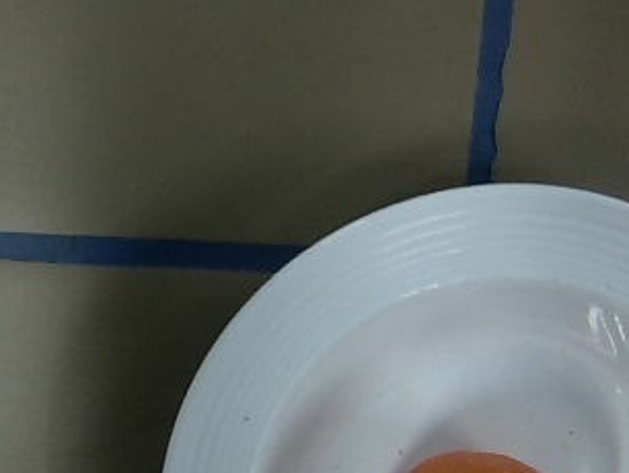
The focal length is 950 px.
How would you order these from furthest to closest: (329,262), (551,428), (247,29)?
(551,428), (247,29), (329,262)

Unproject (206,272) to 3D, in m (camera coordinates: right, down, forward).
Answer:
(-0.037, 0.012, 0.328)

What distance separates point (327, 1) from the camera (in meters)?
0.321

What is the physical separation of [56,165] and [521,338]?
0.548 ft

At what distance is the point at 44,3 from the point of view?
30.9cm

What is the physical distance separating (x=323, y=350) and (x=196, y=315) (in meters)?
0.049

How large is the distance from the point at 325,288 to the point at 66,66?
0.372 ft

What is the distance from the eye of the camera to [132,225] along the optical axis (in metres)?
0.322

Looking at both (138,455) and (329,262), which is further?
(138,455)

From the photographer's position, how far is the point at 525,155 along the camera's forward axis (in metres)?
0.337

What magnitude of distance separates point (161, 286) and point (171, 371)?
0.030 metres

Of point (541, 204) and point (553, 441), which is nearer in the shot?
point (541, 204)

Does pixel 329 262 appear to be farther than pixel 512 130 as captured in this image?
No

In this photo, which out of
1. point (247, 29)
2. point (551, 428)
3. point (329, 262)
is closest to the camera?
point (329, 262)

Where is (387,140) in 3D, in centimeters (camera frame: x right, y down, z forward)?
(2.4, -3.2, 33.0)

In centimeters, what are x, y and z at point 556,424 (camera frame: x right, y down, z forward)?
(8.4, 6.6, 34.4)

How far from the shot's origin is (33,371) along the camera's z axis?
32.4cm

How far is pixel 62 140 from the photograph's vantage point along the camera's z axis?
1.036ft

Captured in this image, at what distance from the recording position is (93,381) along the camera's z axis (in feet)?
1.074

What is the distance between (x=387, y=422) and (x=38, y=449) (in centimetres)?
12.3

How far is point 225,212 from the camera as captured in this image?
1.069 ft

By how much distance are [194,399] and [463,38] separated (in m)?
0.150

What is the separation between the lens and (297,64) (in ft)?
1.059
